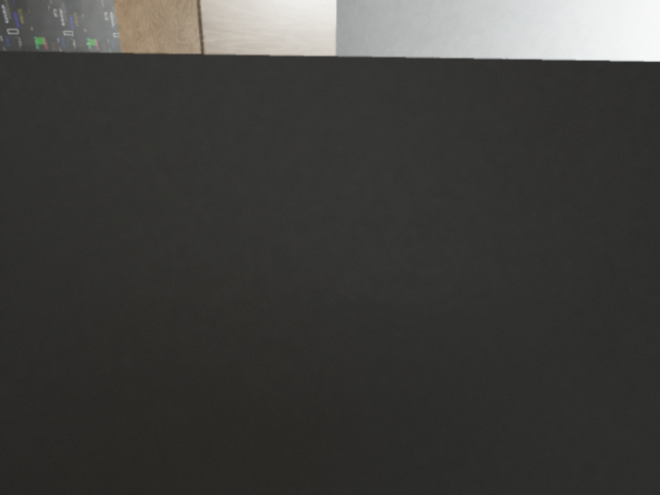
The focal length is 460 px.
Let me know the depth of the spot at (92, 242). Round it. -> 18 inches
Depth-wise, the spot at (333, 40) or the spot at (130, 13): which comes first? -> the spot at (130, 13)
Looking at this photo, what's the depth of the spot at (290, 18)? Round it. -> 30 inches
Need the farther of the spot at (142, 96) and the spot at (165, 10) from the camera. -> the spot at (165, 10)
Tell me the distance from the viewpoint to the spot at (302, 9). Round it. -> 31 inches
how far is the spot at (165, 10) from the spot at (130, 13) in real life
Round it. -> 3 inches
Quick check: how far is the spot at (92, 242) from the spot at (333, 40)? Round it. -> 25 inches
